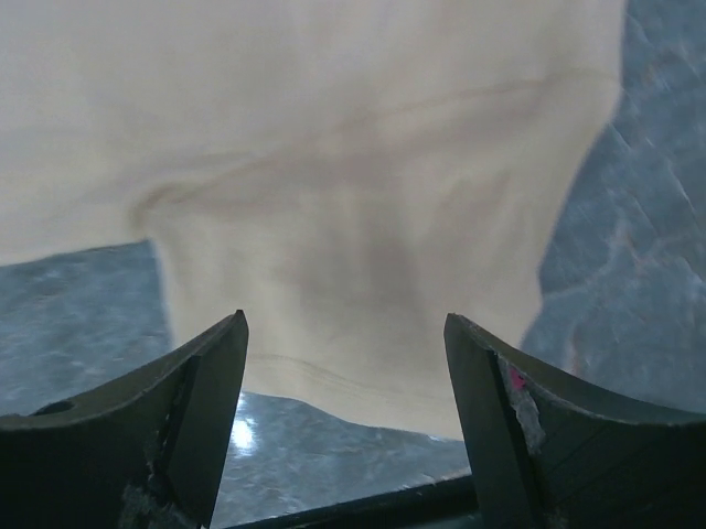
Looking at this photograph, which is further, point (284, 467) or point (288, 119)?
point (284, 467)

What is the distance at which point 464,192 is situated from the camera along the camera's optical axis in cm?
21.5

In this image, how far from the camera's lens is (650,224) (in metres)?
0.220

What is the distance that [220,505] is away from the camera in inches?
9.06

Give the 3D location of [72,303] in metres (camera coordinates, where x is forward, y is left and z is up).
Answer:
(0.216, 0.141, -0.019)

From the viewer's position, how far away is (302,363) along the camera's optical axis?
0.217 metres

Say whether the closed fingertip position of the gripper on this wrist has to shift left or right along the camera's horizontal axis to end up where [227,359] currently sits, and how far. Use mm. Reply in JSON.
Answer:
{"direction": "left", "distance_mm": 34}

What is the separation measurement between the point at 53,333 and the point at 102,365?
2.9cm

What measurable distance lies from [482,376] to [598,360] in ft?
0.513

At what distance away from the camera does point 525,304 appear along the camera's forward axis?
22.3cm

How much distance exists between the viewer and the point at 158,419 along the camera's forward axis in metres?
0.081

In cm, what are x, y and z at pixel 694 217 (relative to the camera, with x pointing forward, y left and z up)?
(22.0, -17.8, 2.5)

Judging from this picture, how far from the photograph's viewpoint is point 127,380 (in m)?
0.090

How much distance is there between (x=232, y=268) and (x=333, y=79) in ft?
0.340

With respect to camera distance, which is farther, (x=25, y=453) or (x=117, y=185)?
(x=117, y=185)

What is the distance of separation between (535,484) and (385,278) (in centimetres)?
14.4

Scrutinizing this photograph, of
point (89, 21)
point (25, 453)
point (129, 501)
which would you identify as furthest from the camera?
point (89, 21)

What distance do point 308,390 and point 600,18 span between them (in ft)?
0.768

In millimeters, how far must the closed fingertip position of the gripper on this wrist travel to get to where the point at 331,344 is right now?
72

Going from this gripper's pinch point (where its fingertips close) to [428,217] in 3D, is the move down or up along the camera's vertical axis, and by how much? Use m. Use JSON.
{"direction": "up", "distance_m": 0.045}

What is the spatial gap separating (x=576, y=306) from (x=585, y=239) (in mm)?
35

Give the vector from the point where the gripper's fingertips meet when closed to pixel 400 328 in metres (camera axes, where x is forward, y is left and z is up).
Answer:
(0.073, -0.028, -0.012)

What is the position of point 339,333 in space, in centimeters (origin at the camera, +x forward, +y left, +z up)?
(21.8, 0.6, -3.4)

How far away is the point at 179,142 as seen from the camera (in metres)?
0.206

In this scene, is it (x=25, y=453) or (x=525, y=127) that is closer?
(x=25, y=453)

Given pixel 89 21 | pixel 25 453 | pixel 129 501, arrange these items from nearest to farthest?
pixel 25 453 → pixel 129 501 → pixel 89 21

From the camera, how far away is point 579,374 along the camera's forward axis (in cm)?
22.8
